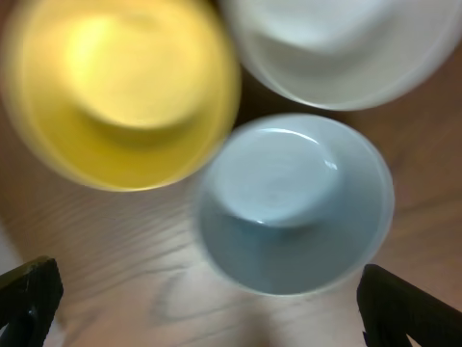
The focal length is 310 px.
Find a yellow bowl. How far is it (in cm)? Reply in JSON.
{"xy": [121, 72], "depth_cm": 21.0}
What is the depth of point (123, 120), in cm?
22.0
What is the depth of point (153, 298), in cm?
26.4
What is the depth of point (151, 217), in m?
0.242
